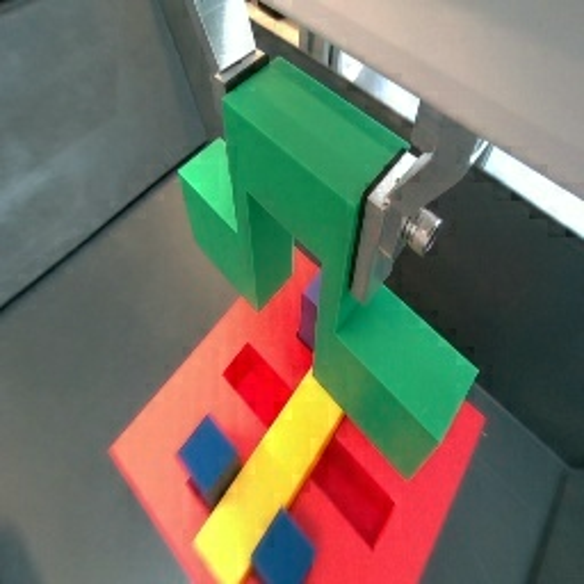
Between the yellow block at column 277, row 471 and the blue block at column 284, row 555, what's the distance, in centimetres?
Around 5.1 centimeters.

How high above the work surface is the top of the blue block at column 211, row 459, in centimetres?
Around 10.9 centimeters.

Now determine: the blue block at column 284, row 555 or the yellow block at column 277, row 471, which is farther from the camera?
The yellow block.

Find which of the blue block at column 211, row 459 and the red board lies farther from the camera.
The red board.

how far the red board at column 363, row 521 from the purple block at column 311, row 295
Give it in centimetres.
Around 15.3 centimeters.

